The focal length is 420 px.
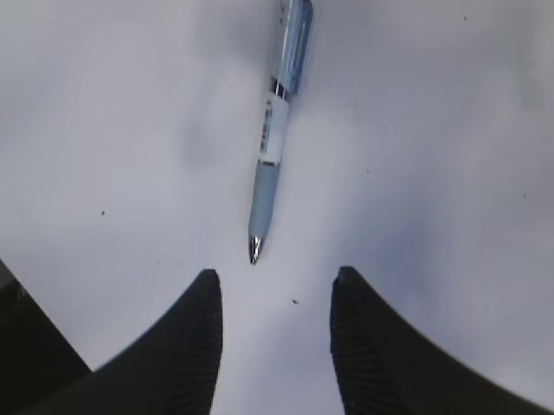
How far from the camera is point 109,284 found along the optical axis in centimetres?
24.7

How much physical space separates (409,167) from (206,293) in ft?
0.48

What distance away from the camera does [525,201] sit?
21.4 cm

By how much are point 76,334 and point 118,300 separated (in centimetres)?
3.6

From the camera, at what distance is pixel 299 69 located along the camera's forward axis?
208 mm

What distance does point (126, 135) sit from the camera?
23.0 cm

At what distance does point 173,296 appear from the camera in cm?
24.4

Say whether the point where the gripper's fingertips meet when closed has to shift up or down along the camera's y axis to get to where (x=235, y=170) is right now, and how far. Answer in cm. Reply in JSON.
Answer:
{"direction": "up", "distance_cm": 3.6}

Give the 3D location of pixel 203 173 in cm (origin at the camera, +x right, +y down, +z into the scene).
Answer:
(-4.0, -0.9, 22.9)

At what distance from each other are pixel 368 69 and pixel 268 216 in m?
0.09

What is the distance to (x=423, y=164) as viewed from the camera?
216 millimetres

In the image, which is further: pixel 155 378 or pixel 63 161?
pixel 63 161

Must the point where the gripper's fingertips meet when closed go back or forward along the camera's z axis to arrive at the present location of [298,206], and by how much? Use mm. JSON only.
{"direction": "forward", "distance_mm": 105}

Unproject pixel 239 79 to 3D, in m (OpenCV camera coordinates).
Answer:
(-0.020, -0.057, 0.218)

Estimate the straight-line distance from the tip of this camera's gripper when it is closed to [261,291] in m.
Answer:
0.12

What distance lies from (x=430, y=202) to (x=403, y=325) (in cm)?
14.4

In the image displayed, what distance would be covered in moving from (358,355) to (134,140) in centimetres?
18.0

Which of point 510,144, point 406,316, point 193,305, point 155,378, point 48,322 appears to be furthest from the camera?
point 48,322

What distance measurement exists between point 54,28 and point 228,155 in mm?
112

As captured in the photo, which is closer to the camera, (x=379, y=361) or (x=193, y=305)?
(x=379, y=361)

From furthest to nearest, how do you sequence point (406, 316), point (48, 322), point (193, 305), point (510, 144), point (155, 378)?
point (48, 322) > point (406, 316) > point (510, 144) > point (193, 305) > point (155, 378)

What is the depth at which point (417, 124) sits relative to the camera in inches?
8.37

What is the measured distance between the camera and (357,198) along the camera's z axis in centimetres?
22.2

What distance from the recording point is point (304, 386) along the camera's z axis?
245 millimetres

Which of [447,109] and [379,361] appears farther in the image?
[447,109]

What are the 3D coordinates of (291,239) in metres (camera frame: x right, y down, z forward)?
(0.007, 0.027, 0.230)

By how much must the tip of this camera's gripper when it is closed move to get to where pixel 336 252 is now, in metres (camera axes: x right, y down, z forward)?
(0.032, 0.008, 0.108)
